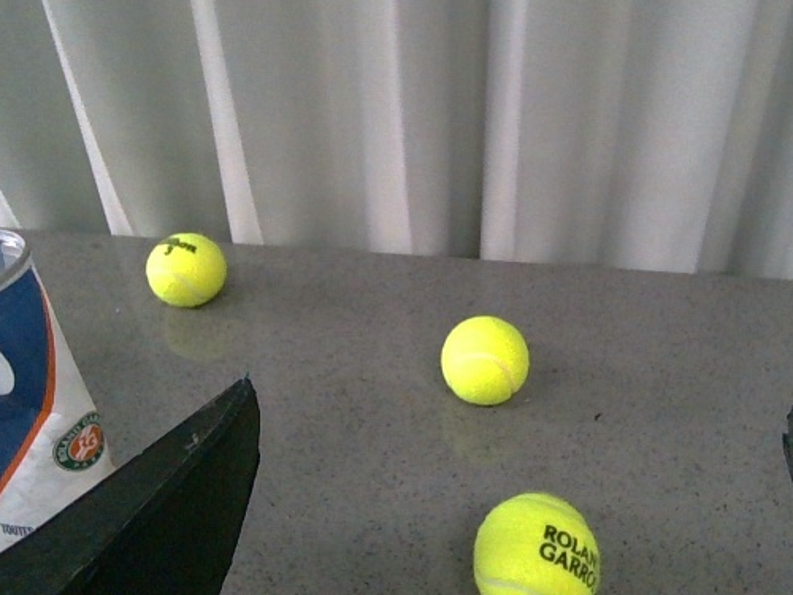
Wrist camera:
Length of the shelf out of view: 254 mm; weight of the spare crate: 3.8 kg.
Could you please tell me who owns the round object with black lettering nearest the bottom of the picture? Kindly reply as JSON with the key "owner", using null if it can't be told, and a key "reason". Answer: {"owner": null, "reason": "The photo does not show who owns it."}
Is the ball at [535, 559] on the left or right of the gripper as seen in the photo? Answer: right
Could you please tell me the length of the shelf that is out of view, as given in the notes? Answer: The shelf is 254 mm long, according to the notes.
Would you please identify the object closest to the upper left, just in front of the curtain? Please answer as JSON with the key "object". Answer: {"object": "tennis ball"}
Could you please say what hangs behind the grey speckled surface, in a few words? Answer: A pale grey curtain.
